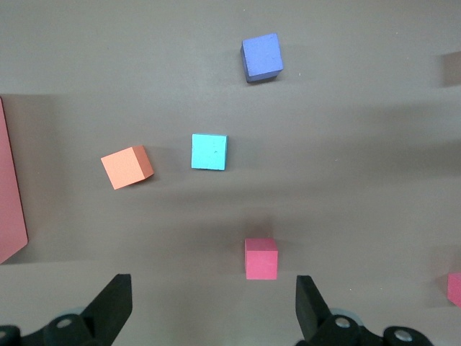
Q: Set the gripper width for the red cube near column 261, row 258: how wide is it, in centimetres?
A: around 6.0 cm
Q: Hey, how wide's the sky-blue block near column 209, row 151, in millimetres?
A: around 59 mm
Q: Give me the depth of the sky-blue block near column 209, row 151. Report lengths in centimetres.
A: around 48.2 cm
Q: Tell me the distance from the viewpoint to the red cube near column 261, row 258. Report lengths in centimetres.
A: around 51.9 cm
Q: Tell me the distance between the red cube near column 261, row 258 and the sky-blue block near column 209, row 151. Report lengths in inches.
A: around 8.6 in
